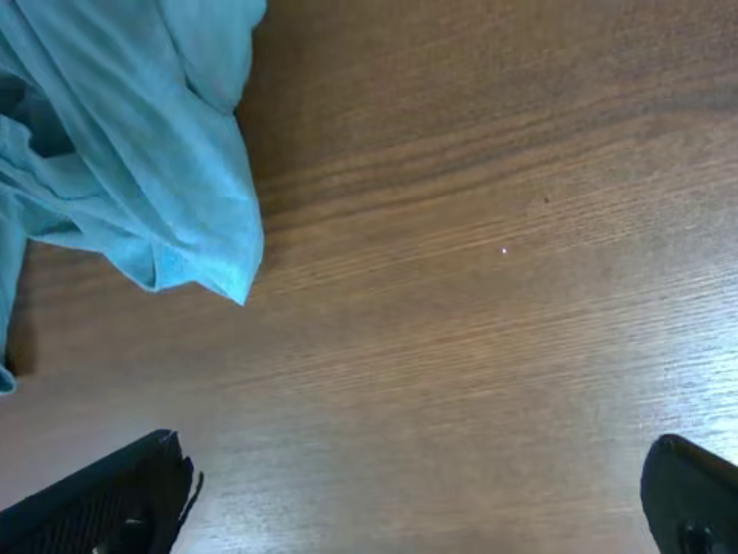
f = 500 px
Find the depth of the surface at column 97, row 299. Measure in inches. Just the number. 12.0
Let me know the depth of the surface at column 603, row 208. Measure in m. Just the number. 0.222
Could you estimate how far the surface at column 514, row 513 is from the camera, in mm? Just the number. 262
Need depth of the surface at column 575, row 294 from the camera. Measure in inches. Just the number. 9.2
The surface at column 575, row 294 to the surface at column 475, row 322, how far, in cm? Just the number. 5.0
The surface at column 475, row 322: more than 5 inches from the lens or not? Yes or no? yes
